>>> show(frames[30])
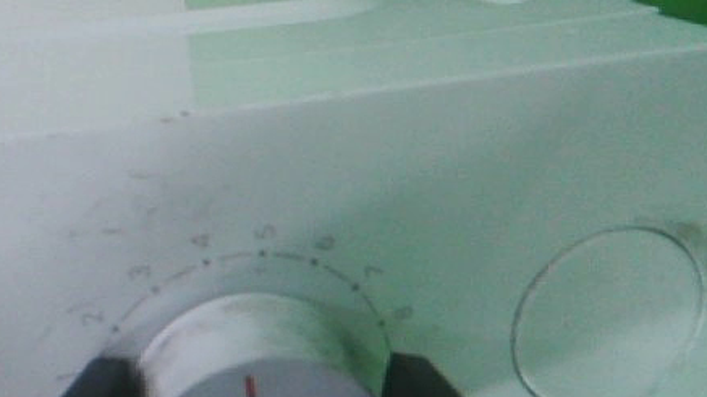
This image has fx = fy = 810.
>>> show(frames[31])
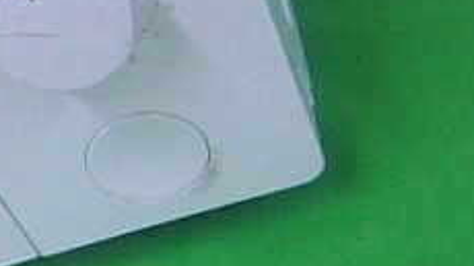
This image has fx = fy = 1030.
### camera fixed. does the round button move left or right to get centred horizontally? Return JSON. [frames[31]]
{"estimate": "right"}

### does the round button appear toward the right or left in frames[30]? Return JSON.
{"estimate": "right"}

